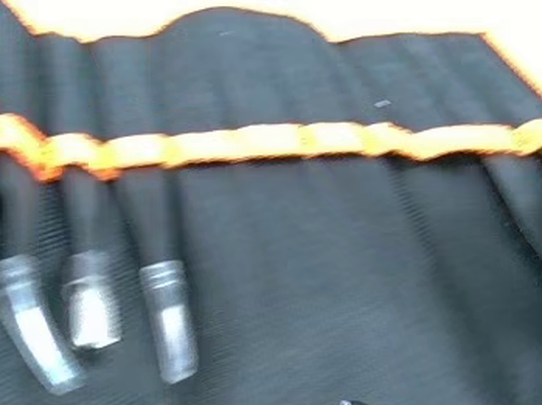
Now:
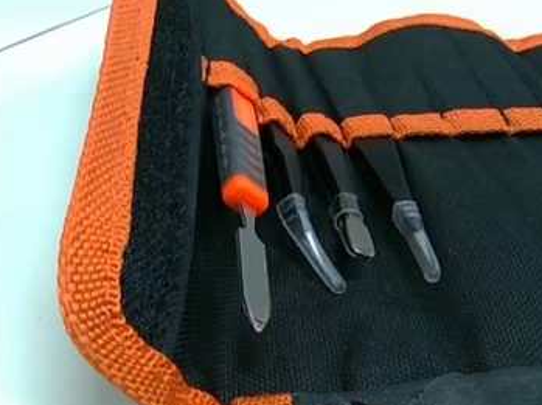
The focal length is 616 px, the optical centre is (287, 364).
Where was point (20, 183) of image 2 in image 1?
out of view
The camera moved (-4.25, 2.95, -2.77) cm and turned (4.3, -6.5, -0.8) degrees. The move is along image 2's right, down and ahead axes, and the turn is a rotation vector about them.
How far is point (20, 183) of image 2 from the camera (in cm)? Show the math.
In image 1: out of view, so can't triangulate
Estimated depth ≈ 15.1 cm
